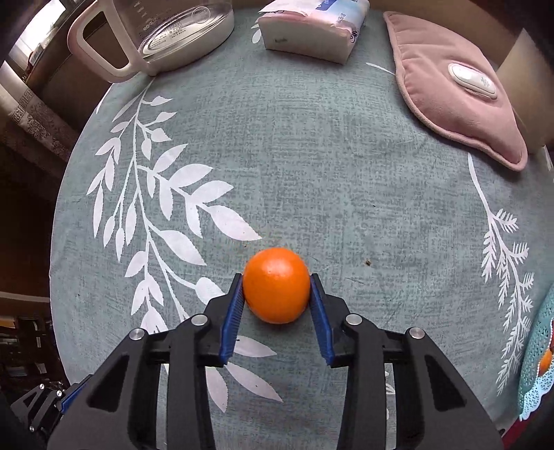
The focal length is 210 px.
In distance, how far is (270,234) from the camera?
13.8 centimetres

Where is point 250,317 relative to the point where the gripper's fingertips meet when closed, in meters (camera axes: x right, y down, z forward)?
(-0.017, 0.023, 0.002)

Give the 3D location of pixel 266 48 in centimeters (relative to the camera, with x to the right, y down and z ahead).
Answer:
(-0.8, -19.5, 17.1)

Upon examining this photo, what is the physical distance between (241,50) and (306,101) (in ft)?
0.405

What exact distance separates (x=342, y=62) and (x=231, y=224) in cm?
18.3

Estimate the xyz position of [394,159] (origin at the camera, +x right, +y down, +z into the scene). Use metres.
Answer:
(0.087, -0.050, 0.131)

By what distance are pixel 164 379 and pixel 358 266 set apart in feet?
0.583

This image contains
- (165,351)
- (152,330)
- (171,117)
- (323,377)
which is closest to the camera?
(165,351)

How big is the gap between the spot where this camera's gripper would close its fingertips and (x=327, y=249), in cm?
4.0

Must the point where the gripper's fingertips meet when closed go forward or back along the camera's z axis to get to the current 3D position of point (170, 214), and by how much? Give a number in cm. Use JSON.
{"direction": "forward", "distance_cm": 2.3}

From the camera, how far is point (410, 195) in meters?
0.126

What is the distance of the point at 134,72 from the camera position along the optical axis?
0.555ft

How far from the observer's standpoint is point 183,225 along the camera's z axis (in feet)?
0.487

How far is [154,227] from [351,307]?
0.514 feet

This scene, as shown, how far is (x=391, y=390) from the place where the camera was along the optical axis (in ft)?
0.338

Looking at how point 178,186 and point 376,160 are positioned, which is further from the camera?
point 178,186

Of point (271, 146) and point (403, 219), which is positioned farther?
point (271, 146)

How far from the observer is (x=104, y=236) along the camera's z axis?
15.9 cm

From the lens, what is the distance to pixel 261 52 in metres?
0.171

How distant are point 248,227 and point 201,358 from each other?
0.303ft

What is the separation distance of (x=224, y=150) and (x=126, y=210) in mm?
106

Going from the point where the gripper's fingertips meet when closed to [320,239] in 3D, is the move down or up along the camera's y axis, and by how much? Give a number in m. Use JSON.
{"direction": "up", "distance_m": 0.029}

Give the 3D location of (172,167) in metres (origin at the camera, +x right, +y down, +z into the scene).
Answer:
(-0.085, -0.050, 0.158)

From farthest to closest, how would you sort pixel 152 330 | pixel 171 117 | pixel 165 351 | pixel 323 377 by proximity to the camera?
pixel 171 117
pixel 152 330
pixel 323 377
pixel 165 351

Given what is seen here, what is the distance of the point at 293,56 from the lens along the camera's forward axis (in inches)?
6.42

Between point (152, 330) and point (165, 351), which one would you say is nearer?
point (165, 351)

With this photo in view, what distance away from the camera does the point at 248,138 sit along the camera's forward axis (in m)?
0.150
